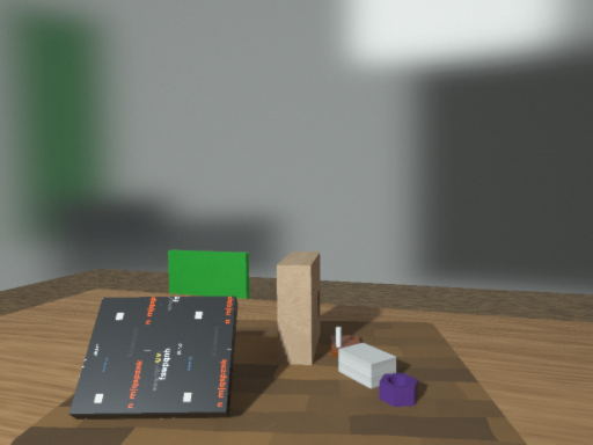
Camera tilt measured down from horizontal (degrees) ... 4
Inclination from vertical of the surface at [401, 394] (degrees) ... 2
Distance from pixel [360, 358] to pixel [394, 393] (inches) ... 3
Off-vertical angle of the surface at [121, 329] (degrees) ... 41
